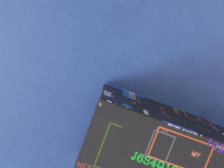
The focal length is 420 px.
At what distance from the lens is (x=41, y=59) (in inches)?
12.64

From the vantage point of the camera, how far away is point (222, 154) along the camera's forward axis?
10.42 inches

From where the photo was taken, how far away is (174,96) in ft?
1.06

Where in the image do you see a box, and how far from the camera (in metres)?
(168, 164), 0.266 metres

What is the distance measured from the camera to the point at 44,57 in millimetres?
321

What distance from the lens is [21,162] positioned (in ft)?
1.10

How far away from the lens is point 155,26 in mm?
315
